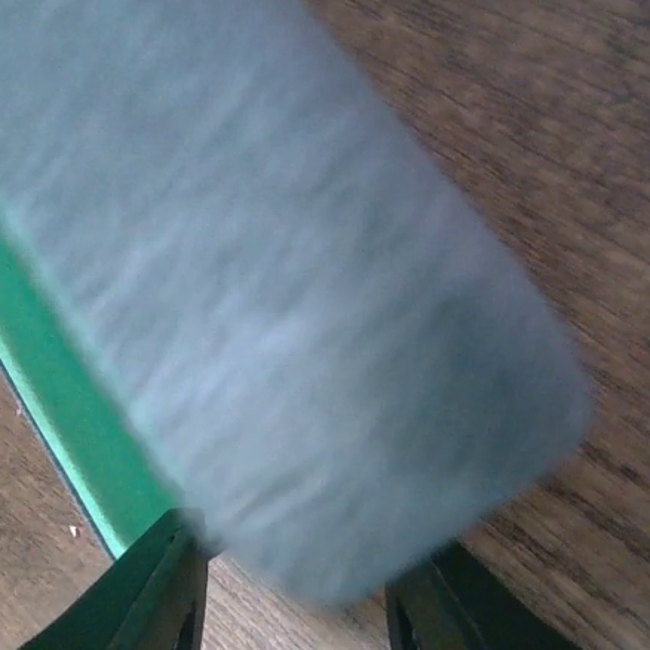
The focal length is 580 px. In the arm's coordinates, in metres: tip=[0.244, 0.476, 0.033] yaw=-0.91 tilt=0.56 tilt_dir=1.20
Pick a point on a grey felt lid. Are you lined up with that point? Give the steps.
Grey felt lid: at (245, 244)
Going straight down, the gripper lands at: (304, 531)
Gap right in the image ≈ -0.013 m
Gap up in the image ≈ 0.052 m
Image right, in the arm's axes = (cos(yaw), sin(yaw)) = (cos(-0.91), sin(-0.91)) = (0.614, -0.790)
Image up, in the arm's axes = (-sin(yaw), cos(yaw)) = (0.790, 0.614)
Move = gap right * image right + gap up * image up = -0.013 * (0.614, -0.790) + 0.052 * (0.790, 0.614) = (0.033, 0.042) m
New position = tip + move = (0.244, 0.476) + (0.033, 0.042) = (0.277, 0.518) m
Length of the move = sqrt(0.033^2 + 0.042^2) = 0.053 m
Lined up (within 0.02 m)? 0.053 >= 0.02, so no
